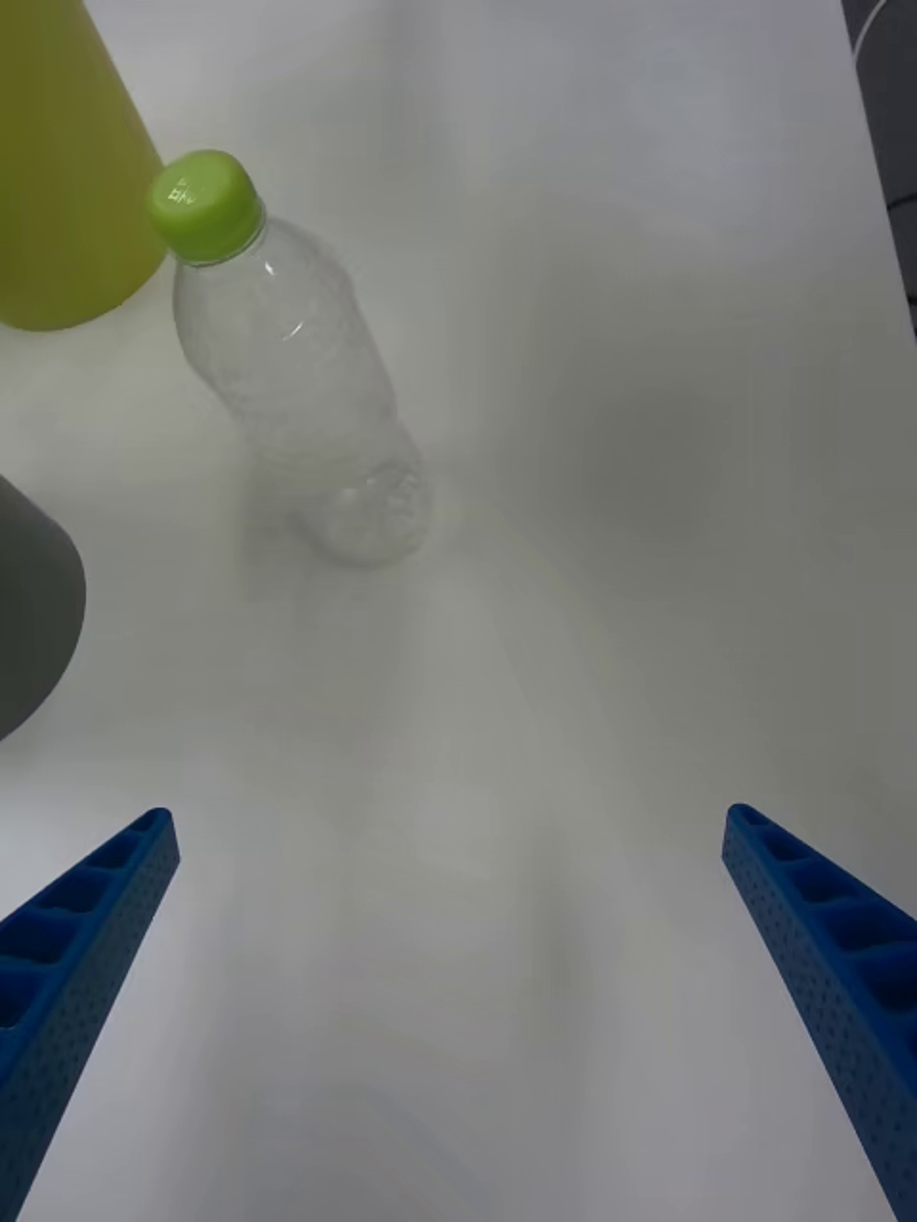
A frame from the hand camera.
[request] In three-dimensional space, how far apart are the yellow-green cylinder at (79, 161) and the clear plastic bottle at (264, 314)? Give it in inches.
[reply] 11.4
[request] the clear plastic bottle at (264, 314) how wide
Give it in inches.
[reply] 2.4
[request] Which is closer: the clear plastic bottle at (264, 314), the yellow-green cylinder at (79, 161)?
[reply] clear plastic bottle
